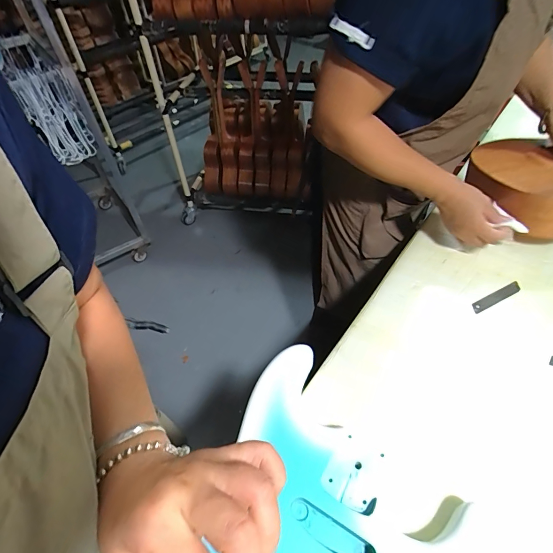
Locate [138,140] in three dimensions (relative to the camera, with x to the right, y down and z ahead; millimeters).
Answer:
(-940, -930, 2362)

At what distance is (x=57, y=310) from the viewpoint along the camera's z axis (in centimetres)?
18.2

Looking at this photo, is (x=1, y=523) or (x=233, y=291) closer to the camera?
(x=1, y=523)

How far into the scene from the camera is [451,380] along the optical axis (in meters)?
0.461

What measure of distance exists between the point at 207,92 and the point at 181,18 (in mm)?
301

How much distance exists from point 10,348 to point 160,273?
1.540 metres

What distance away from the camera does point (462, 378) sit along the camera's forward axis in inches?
18.27

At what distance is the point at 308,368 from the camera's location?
0.455 m

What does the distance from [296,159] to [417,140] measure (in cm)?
112.5

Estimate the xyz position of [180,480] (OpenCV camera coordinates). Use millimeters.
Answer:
(-52, 111, 188)

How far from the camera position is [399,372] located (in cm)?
47.0

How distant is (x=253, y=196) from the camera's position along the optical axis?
1.709 meters

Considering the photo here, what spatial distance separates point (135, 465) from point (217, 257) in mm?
1592

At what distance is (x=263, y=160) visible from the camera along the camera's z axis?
5.404 feet

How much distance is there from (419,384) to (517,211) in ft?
1.098

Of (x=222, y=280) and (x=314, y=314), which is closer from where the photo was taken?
(x=314, y=314)

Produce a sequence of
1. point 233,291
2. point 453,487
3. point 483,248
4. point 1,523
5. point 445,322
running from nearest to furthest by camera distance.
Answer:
point 1,523, point 453,487, point 445,322, point 483,248, point 233,291

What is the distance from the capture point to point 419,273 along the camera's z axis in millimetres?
575

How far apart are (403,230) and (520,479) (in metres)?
0.455

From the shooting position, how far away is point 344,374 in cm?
47.0

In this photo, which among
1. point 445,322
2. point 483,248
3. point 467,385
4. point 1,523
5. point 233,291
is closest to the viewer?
point 1,523

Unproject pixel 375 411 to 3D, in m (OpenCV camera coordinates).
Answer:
(0.122, 0.167, 0.427)
